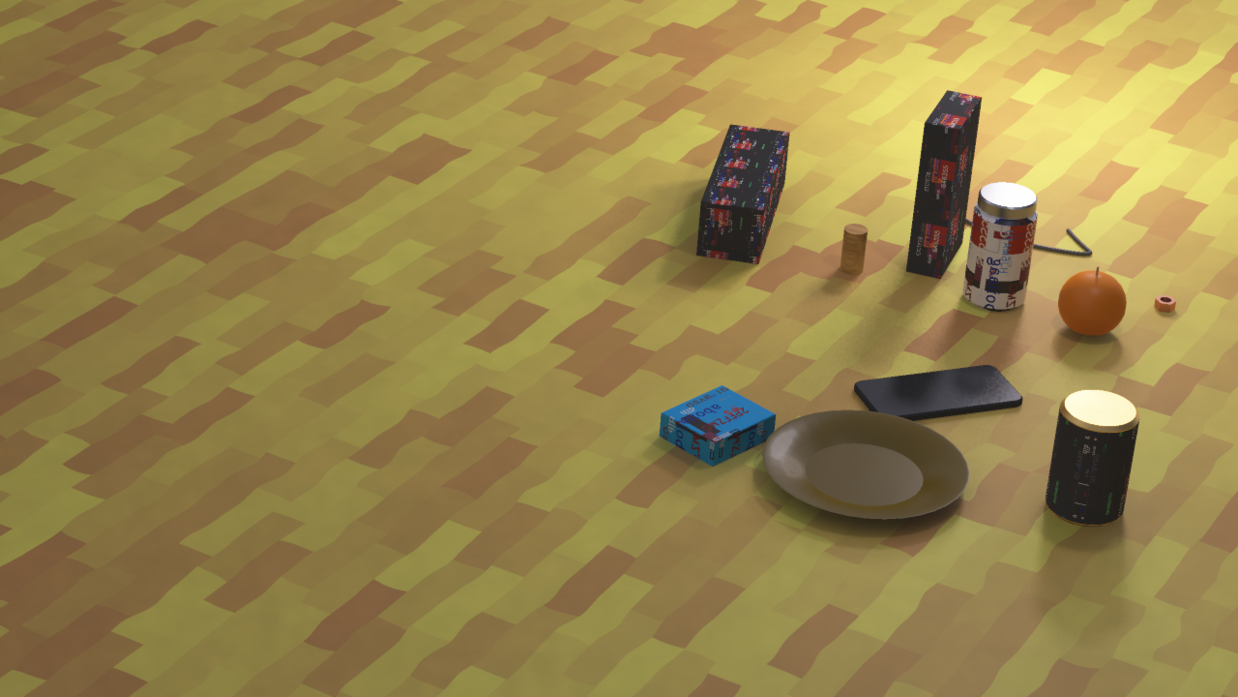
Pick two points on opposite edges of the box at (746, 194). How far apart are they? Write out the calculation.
Actual span: about 8.2 cm
Edge pixels: (708, 182), (777, 204)
Span in the image = sqrt((777 - 708)^2 + (204 - 182)^2) = 72 px
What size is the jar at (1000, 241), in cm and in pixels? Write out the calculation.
Actual span: about 13.5 cm
Edge pixels: (991, 309), (1009, 183)
Span in the image = sqrt((1009 - 991)^2 + (309 - 183)^2) = 127 px
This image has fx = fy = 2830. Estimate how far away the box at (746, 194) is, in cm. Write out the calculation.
Distance = focal length * actual span / span in the image = 2830 * 8.2 / 72 = 322.3 cm
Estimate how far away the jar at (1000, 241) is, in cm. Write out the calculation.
Distance = focal length * actual span / span in the image = 2830 * 13.5 / 127 = 300.8 cm
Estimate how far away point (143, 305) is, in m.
2.915
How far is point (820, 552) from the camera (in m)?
2.587
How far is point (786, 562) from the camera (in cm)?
256.8
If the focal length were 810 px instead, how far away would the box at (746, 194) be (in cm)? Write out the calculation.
Distance = focal length * actual span / span in the image = 810 * 8.2 / 72 = 92.2 cm
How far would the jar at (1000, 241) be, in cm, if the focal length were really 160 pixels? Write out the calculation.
Distance = focal length * actual span / span in the image = 160 * 13.5 / 127 = 17.0 cm
